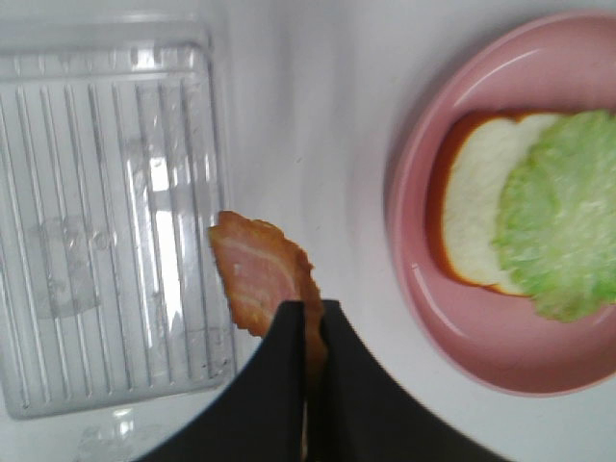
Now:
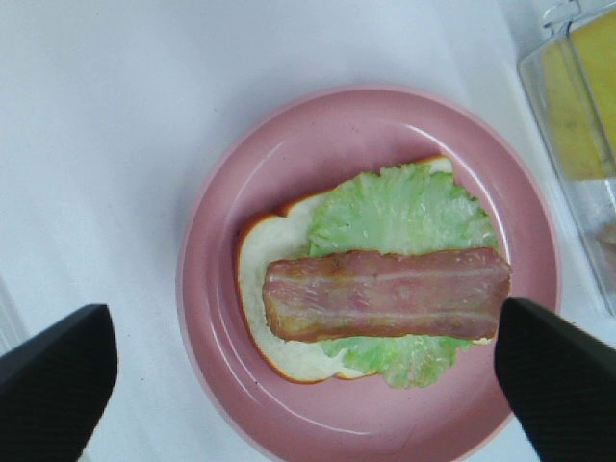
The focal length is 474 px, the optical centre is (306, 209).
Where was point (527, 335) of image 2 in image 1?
on the gripper
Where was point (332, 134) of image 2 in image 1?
[575, 61]
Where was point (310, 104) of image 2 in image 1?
[586, 22]
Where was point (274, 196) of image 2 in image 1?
[499, 102]
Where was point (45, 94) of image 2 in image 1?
out of view
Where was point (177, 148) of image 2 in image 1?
[429, 18]
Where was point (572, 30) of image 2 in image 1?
out of view
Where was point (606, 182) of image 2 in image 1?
out of view
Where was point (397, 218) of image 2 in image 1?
[611, 165]
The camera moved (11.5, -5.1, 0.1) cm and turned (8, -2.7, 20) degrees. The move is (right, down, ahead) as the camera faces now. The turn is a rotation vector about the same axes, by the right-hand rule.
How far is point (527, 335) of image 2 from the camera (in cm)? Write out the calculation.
In image 1: it moves with the camera, so can't triangulate
Depth ~ 10.7 cm
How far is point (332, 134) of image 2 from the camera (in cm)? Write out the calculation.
In image 1: (575, 61)
Lens distortion: small
With the camera's turn undone = (575, 61) rotated by (-8, 2.7, -20) degrees = (537, 43)
Shift in x = 537 - 332 = 205 px
Pixels from centre = 537 - 306 = 231 px
Depth = (focal length * move right - pixels from centre * move ahead) / shift = (474 * 11.5 - 231 * 0.1) / 205 = (5451 - 23.1) / 205 = 5427.9 / 205 = 26.5 cm
